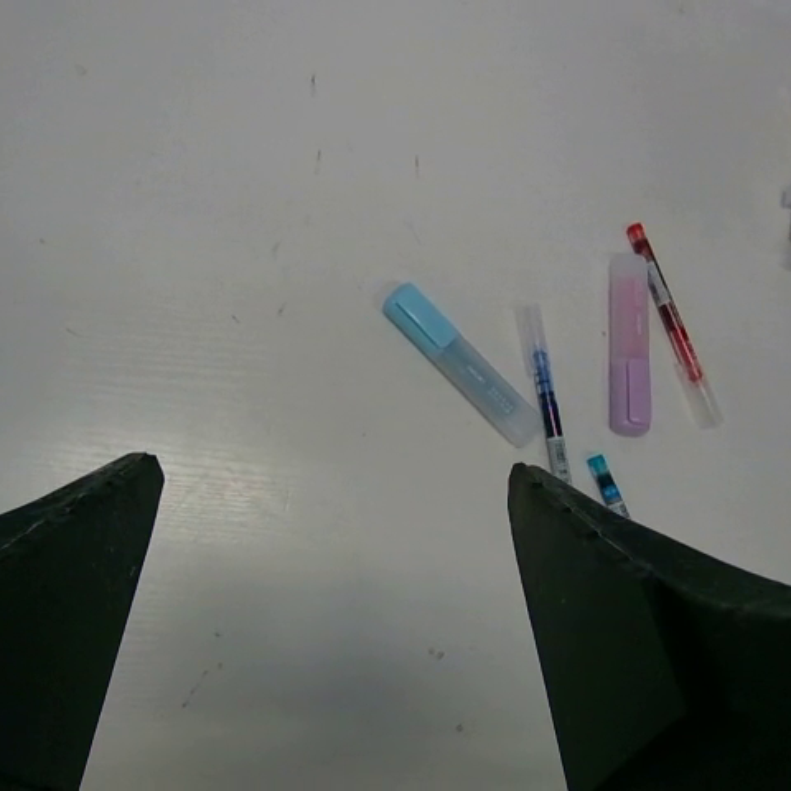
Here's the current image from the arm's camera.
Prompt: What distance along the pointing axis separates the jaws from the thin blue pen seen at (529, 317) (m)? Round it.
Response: 0.22m

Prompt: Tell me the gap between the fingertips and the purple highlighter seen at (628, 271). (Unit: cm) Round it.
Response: 34cm

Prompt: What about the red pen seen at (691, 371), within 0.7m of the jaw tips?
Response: yes

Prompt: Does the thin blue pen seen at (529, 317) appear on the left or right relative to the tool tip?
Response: right

